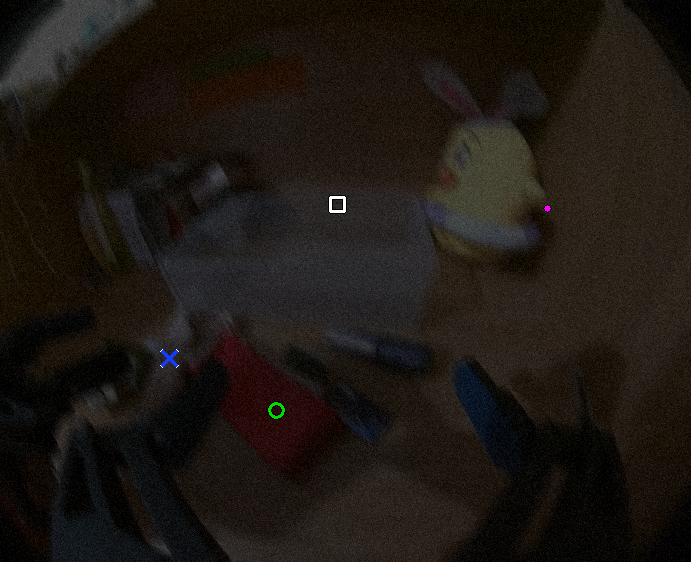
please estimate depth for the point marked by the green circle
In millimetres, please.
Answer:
About 159mm
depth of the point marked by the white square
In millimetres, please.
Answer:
About 325mm
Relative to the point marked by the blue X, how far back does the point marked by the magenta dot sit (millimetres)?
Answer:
About 47mm
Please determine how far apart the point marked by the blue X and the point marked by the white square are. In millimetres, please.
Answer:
About 259mm
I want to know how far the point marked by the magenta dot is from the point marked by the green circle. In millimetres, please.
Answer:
About 354mm
